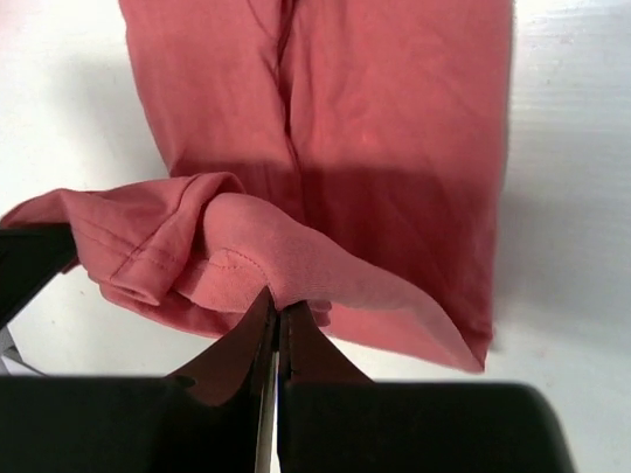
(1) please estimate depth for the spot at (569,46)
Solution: Around 18.8 cm.
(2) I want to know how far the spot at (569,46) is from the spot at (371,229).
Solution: Around 12.6 cm.
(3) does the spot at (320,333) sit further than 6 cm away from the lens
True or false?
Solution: True.
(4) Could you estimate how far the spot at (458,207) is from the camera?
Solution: Around 23.5 cm.
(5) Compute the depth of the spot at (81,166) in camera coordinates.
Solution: Around 39.6 cm.
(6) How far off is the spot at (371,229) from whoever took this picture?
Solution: Around 26.1 cm.
